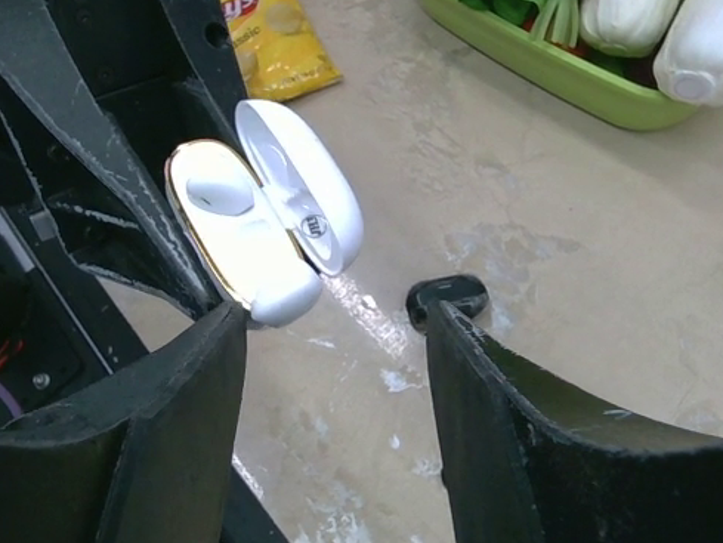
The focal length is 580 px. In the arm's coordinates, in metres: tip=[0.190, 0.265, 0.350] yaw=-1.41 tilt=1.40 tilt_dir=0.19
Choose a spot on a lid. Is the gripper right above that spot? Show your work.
Lid: at (309, 194)
Where the gripper would land: (409, 483)
Offset right in the picture ≈ -0.002 m
Offset up in the picture ≈ 0.024 m
Picture right, in the arm's axes = (cos(yaw), sin(yaw)) = (cos(-1.41), sin(-1.41)) = (0.160, -0.987)
Picture up, in the arm's axes = (-sin(yaw), cos(yaw)) = (0.987, 0.160)
Move = offset right · picture right + offset up · picture up = -0.002 · (0.160, -0.987) + 0.024 · (0.987, 0.160) = (0.023, 0.006) m
New position = tip + move = (0.190, 0.265) + (0.023, 0.006) = (0.213, 0.271) m
Length of the move = √(0.023² + 0.006²) = 0.024 m
Lined up (within 0.02 m)? 0.024 ≥ 0.02, so no
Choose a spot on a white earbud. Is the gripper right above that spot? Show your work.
White earbud: at (218, 196)
Where the gripper would land: (409, 483)
Offset right in the picture ≈ -0.027 m
Offset up in the picture ≈ 0.027 m
Picture right, in the arm's axes = (cos(yaw), sin(yaw)) = (cos(-1.41), sin(-1.41)) = (0.160, -0.987)
Picture up, in the arm's axes = (-sin(yaw), cos(yaw)) = (0.987, 0.160)
Move = offset right · picture right + offset up · picture up = -0.027 · (0.160, -0.987) + 0.027 · (0.987, 0.160) = (0.022, 0.031) m
New position = tip + move = (0.190, 0.265) + (0.022, 0.031) = (0.212, 0.296) m
Length of the move = √(0.022² + 0.031²) = 0.038 m
Lined up (within 0.02 m)? 0.038 ≥ 0.02, so no
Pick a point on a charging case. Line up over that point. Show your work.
Charging case: at (271, 216)
Where the gripper would land: (409, 483)
Offset right in the picture ≈ -0.015 m
Offset up in the picture ≈ 0.025 m
Picture right, in the arm's axes = (cos(yaw), sin(yaw)) = (cos(-1.41), sin(-1.41)) = (0.160, -0.987)
Picture up, in the arm's axes = (-sin(yaw), cos(yaw)) = (0.987, 0.160)
Move = offset right · picture right + offset up · picture up = -0.015 · (0.160, -0.987) + 0.025 · (0.987, 0.160) = (0.022, 0.019) m
New position = tip + move = (0.190, 0.265) + (0.022, 0.019) = (0.212, 0.284) m
Length of the move = √(0.022² + 0.019²) = 0.029 m
Lined up to begin with (within 0.02 m)? 0.029 ≥ 0.02, so no
